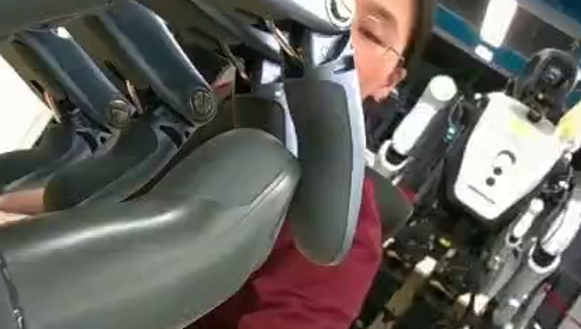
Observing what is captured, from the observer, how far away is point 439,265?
1954 millimetres

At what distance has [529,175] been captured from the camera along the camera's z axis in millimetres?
1779

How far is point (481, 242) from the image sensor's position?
193.9 centimetres

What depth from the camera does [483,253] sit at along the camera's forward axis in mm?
1933

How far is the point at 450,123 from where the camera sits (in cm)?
191.0

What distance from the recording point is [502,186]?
1795 millimetres

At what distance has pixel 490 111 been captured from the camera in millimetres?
1820

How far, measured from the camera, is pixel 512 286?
1867 millimetres

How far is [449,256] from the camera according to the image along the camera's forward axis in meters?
1.940
